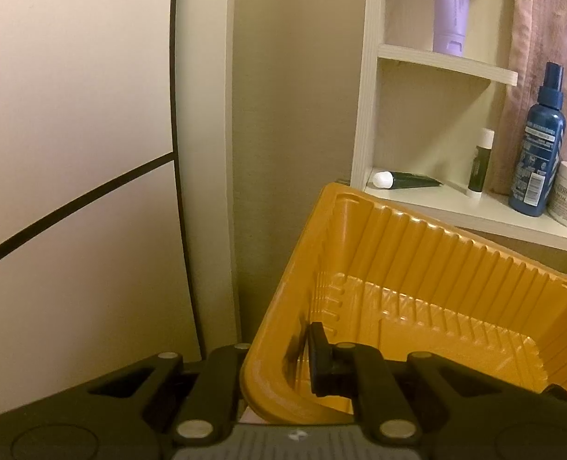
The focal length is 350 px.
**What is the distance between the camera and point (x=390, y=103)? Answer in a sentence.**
It's roughly 33.2 centimeters from the lens.

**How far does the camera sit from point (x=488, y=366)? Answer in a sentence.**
It's 22.4 centimeters away.

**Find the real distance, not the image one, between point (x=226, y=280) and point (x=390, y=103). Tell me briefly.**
29.6 centimeters or so.

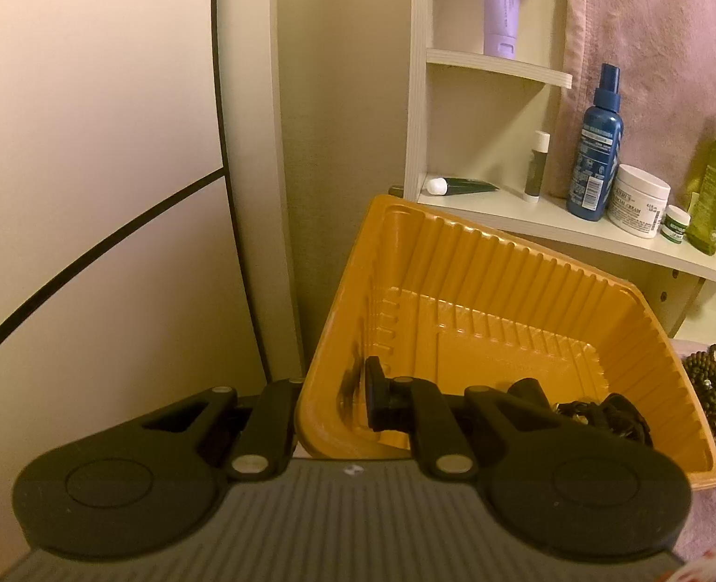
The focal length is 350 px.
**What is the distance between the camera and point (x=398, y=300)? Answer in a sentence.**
It's roughly 26.3 centimeters from the lens.

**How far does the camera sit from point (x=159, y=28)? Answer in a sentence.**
It's 19.7 centimeters away.

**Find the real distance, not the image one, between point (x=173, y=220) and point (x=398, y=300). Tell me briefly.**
22.1 centimeters or so.

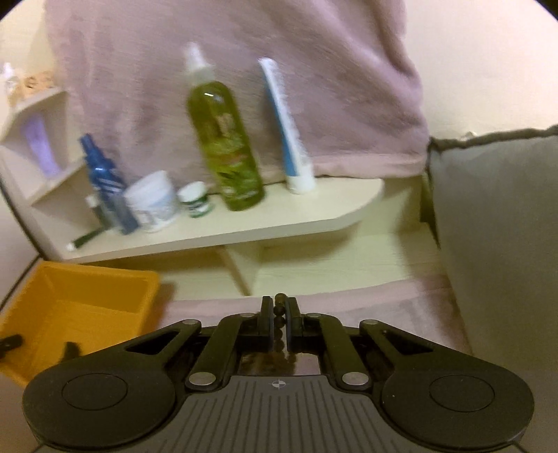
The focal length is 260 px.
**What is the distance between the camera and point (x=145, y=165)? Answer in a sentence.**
It's roughly 29.9 centimeters from the lens.

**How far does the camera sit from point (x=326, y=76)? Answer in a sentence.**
It's 20.9 centimeters away.

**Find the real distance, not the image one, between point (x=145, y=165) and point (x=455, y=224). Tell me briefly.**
35.5 centimeters or so.

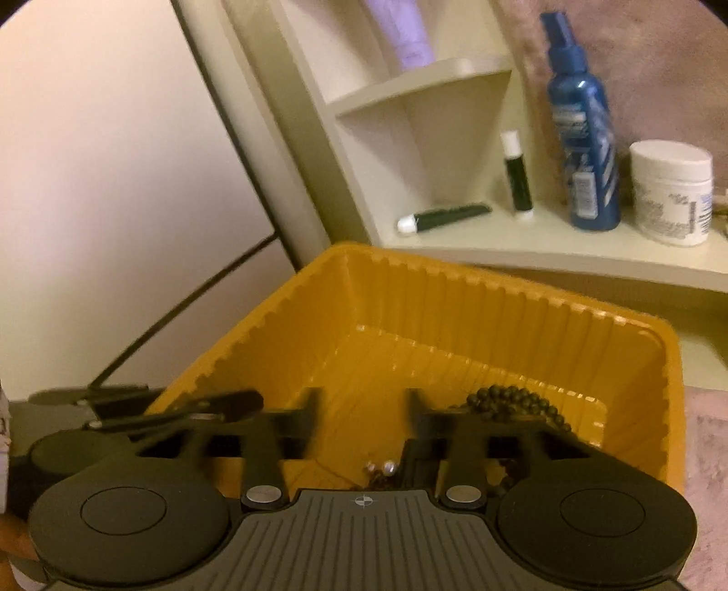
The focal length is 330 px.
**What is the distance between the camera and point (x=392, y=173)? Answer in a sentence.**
It's roughly 28.3 centimeters from the lens.

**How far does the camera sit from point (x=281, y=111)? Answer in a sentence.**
It's 35.2 centimeters away.

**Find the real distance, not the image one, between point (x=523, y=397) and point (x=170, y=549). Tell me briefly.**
21.4 centimeters or so.

